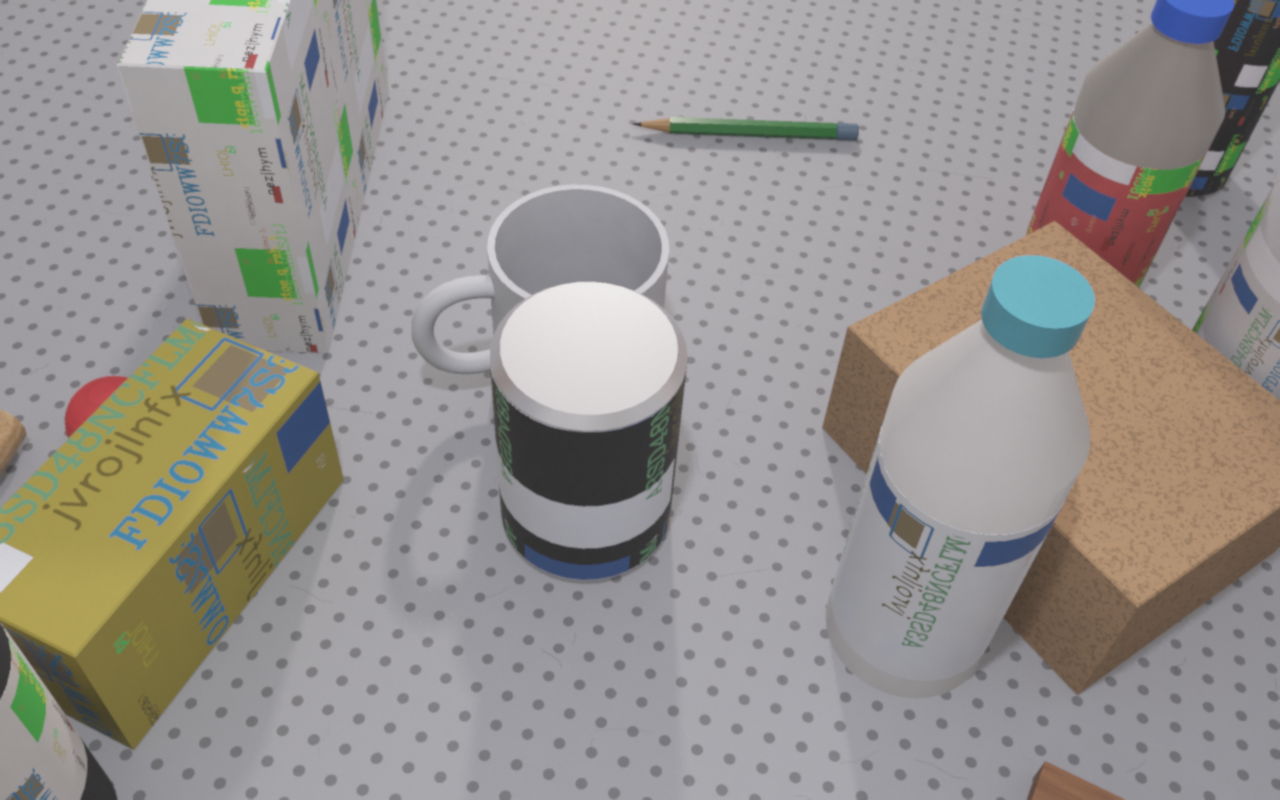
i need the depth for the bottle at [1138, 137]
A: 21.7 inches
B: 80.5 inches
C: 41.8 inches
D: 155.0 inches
A
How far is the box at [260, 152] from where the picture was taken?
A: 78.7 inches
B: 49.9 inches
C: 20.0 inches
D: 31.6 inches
C
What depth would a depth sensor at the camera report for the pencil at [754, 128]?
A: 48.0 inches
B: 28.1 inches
B
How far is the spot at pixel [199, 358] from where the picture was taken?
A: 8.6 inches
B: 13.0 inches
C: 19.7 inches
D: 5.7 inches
C
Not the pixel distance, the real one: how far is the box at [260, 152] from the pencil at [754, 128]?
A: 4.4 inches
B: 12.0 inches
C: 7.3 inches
B
